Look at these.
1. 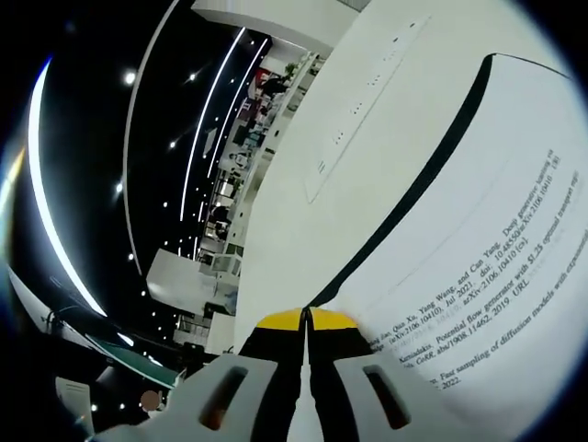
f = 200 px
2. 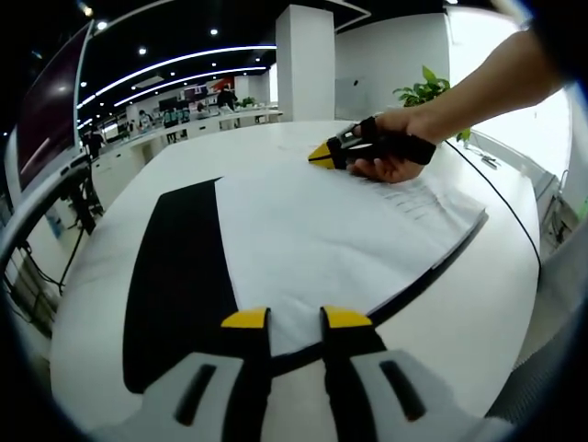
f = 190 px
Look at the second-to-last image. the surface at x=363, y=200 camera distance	13.8 cm
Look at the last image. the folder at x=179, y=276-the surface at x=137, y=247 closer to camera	The folder at x=179, y=276
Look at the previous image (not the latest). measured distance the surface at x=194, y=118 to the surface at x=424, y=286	508.9 cm
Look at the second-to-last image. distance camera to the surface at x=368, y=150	14.8 cm
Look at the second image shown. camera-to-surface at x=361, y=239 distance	17.4 cm
